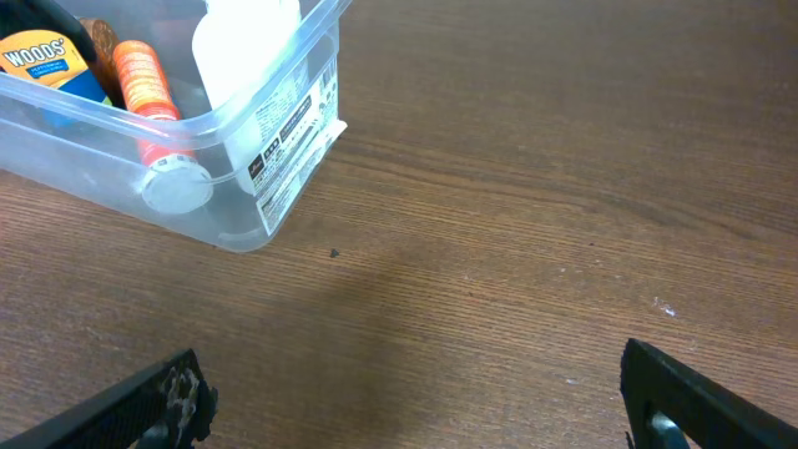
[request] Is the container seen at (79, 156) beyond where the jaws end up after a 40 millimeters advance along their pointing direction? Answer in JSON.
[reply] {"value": true}
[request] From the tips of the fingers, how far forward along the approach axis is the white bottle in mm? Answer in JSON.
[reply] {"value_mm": 110}
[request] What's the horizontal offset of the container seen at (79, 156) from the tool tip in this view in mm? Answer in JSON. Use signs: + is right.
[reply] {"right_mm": -144}
